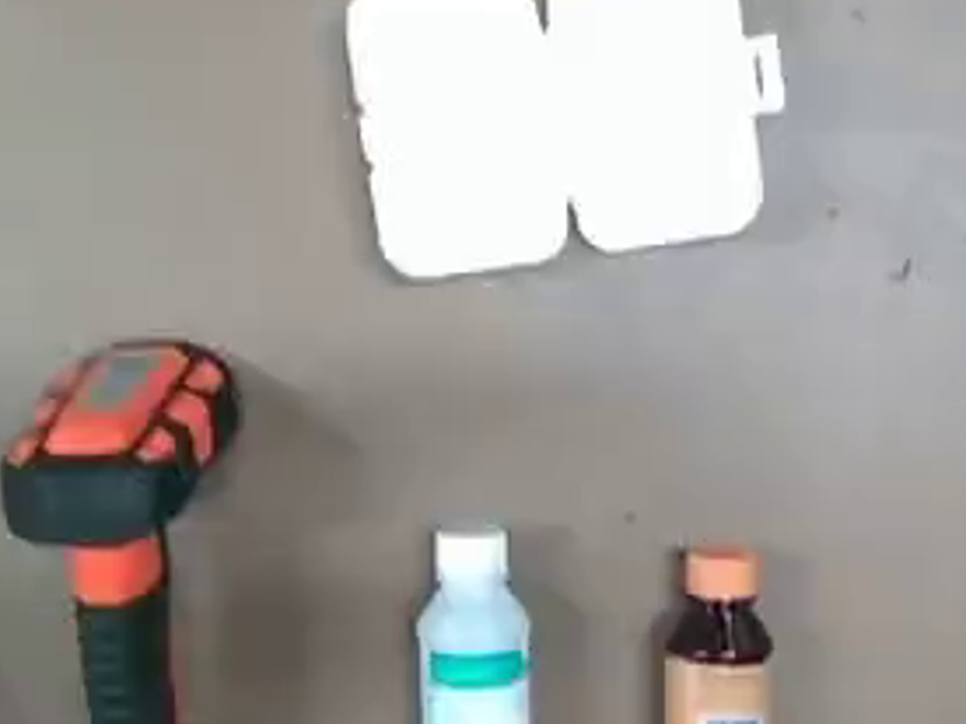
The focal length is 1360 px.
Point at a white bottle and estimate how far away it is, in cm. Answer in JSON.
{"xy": [474, 631], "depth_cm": 53.4}
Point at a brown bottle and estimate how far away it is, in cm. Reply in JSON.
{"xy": [715, 648], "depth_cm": 53.6}
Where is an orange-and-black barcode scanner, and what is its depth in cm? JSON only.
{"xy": [124, 435], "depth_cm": 48.0}
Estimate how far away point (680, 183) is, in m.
0.519
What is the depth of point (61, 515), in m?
0.467
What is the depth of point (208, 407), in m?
0.526
